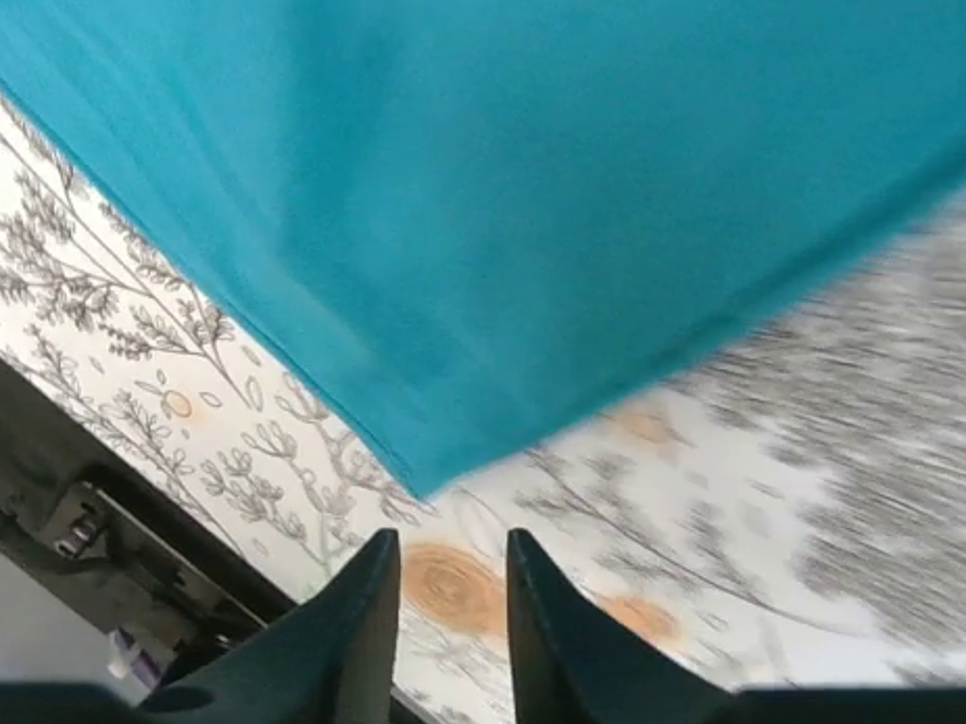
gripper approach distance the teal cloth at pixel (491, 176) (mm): 57
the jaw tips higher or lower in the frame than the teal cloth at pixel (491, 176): lower
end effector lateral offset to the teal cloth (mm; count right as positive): 7
